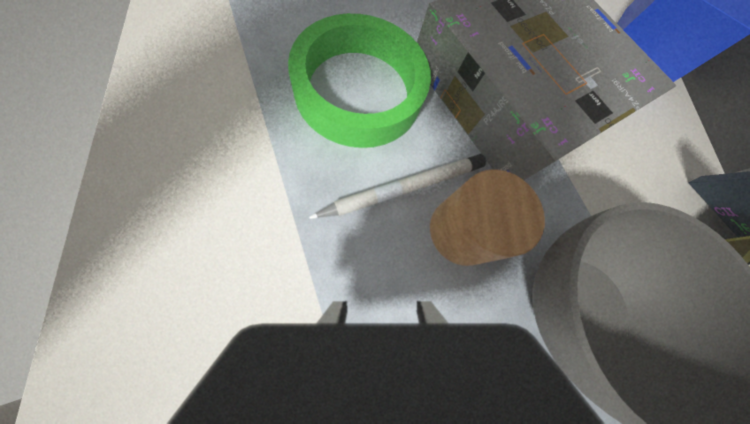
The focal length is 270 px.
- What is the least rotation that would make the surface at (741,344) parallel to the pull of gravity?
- Approximately 6°
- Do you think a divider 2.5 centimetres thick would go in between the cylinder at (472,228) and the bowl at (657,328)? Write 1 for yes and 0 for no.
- 0
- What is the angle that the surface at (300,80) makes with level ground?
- Approximately 0°
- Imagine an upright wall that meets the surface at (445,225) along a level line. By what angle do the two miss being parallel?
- Approximately 0°
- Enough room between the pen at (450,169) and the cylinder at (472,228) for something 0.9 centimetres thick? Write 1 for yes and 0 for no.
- 1
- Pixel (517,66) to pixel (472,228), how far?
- Approximately 11.6 centimetres
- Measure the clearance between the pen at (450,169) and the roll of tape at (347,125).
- Approximately 3.1 centimetres
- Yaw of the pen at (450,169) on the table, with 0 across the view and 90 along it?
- Approximately 22°
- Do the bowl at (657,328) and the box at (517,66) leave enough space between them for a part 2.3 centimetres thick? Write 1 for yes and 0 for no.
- 1
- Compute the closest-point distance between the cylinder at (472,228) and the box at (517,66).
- Approximately 2.6 centimetres
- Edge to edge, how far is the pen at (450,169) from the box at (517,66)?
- Approximately 0.6 centimetres
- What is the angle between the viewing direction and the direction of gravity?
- Approximately 18°
